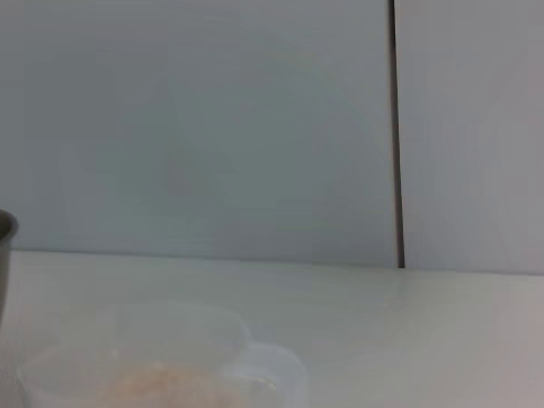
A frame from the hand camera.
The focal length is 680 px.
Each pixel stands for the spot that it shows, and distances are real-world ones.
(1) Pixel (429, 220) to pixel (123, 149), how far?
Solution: 26.2 cm.
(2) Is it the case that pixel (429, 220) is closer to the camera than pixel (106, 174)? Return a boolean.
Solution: True
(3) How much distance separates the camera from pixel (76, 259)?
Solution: 61.1 cm.
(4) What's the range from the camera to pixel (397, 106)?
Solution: 49.6 cm.
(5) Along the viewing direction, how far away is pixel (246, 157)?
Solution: 54.5 cm.
